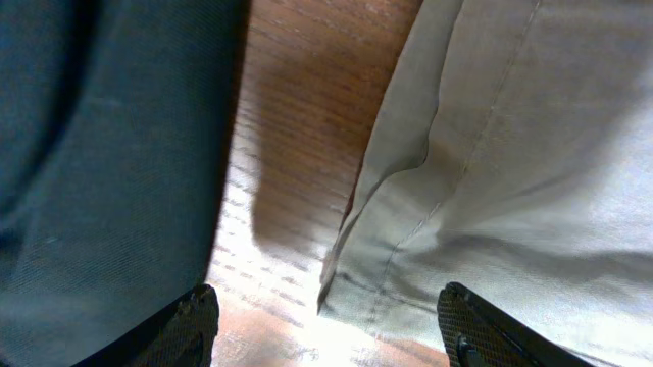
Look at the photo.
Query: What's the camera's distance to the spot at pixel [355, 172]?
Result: 11.0 centimeters
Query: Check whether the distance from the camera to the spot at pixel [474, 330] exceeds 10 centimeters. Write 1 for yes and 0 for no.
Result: 0
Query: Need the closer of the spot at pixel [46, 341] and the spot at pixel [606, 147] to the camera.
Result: the spot at pixel [606, 147]
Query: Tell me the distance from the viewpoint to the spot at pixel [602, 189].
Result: 10.5 centimeters
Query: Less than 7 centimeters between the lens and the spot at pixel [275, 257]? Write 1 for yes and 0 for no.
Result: 0
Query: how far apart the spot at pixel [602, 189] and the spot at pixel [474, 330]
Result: 7.2 centimeters
